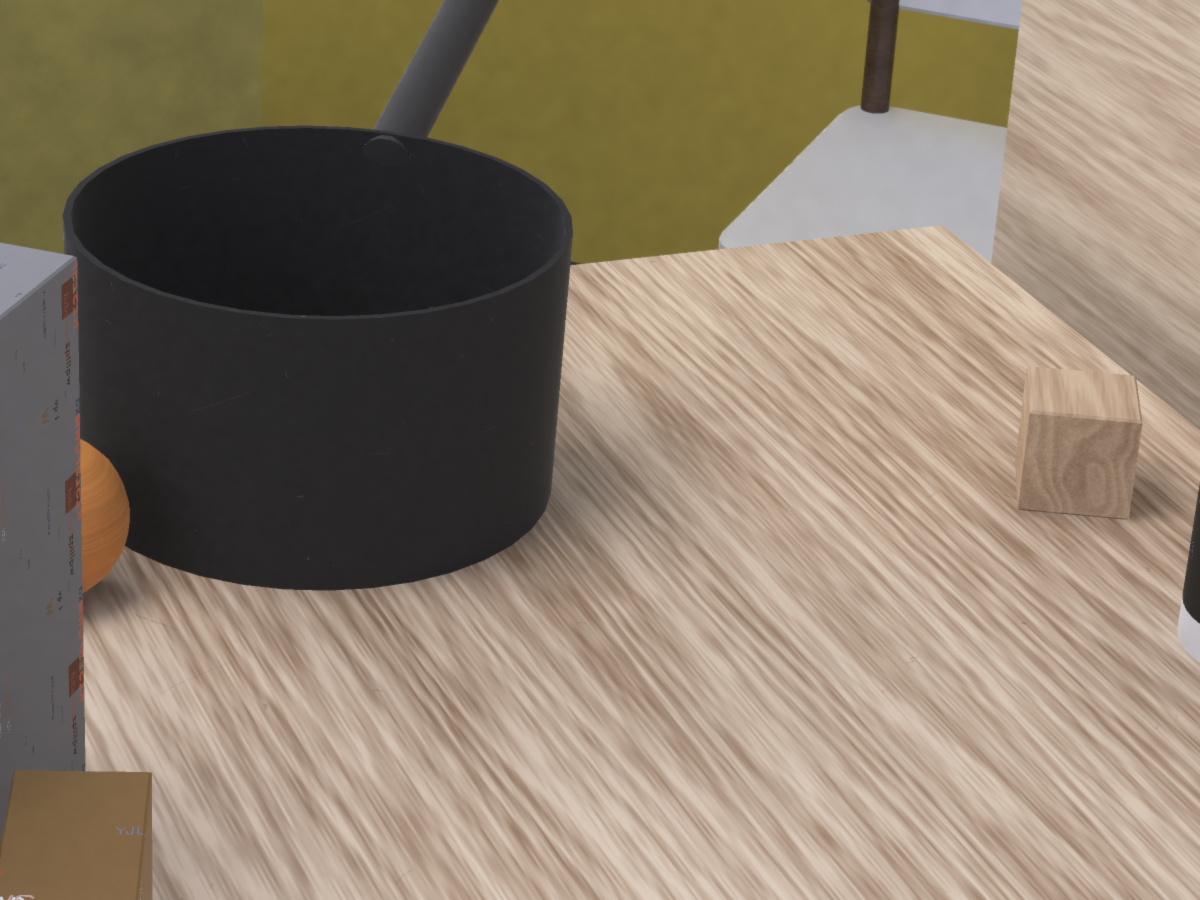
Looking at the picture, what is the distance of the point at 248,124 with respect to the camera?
281.9cm

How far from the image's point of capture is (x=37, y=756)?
3.438ft

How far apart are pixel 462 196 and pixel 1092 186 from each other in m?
0.349

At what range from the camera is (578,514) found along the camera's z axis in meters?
1.307

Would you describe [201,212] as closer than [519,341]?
No

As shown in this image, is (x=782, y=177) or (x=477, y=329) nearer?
(x=477, y=329)

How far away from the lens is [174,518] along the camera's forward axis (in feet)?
4.059

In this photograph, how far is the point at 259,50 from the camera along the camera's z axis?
9.162 ft

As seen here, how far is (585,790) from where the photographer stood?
112.1 cm

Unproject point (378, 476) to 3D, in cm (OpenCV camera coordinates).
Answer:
(-8.4, 1.0, 122.0)

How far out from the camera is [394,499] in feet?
4.027

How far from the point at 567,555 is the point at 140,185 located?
23.8cm

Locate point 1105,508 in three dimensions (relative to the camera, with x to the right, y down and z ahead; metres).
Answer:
(0.208, 0.024, 1.328)

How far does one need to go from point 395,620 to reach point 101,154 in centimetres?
162.8

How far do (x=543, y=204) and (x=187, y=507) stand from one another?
199 millimetres

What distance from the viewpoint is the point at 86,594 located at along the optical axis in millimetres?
1225

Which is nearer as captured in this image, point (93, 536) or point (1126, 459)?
point (93, 536)
